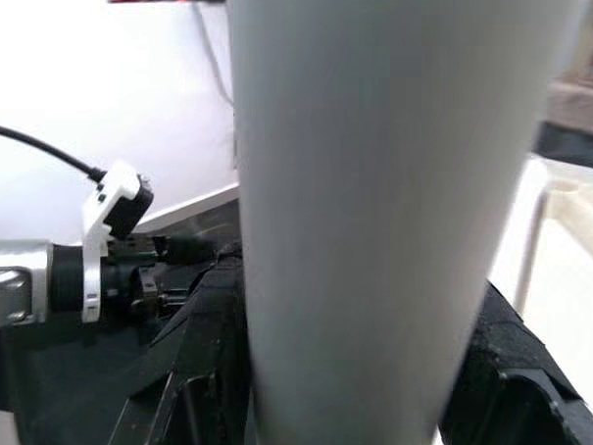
Prompt: distance camera the spot at (256, 402)
Answer in a sentence.
Response: That's 71 mm.

Prompt: distance camera the spot at (86, 368)
Answer in a sentence.
Response: That's 271 mm.

Prompt: distance camera the spot at (332, 92)
Answer in a sentence.
Response: That's 48 mm.

Prompt: distance camera the spot at (215, 284)
Answer in a sentence.
Response: That's 76 mm.

Prompt: distance camera the spot at (232, 427)
Answer in a sentence.
Response: That's 65 mm.

